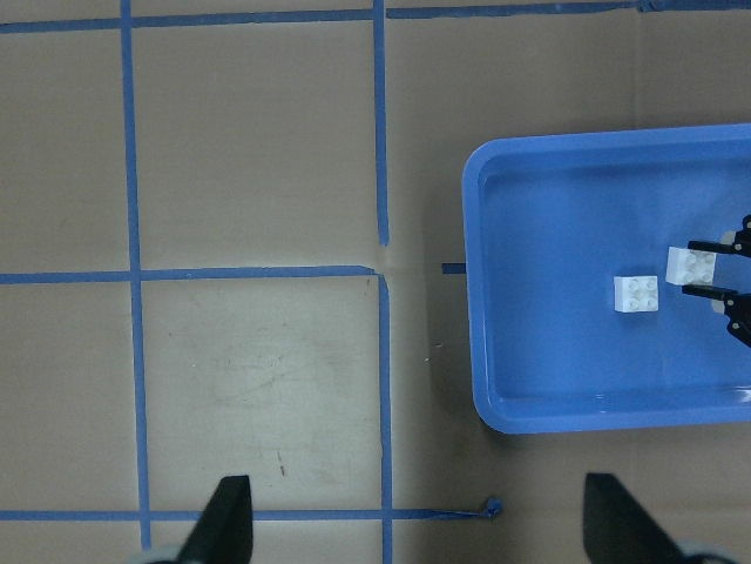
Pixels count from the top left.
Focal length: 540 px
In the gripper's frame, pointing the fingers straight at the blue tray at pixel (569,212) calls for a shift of 17 centimeters to the right and 8 centimeters up.
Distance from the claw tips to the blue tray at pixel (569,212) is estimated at 41 centimeters.
